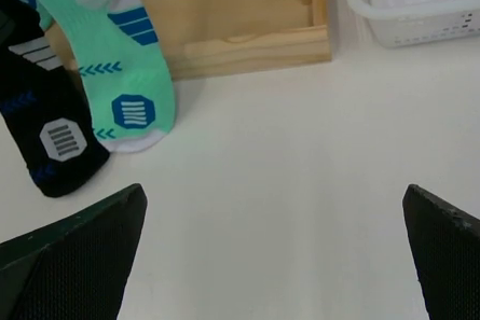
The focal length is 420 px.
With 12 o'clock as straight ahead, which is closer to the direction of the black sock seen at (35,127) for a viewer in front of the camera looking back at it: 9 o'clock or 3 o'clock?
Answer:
3 o'clock.
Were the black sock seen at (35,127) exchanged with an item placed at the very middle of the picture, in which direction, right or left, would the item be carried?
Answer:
Left.
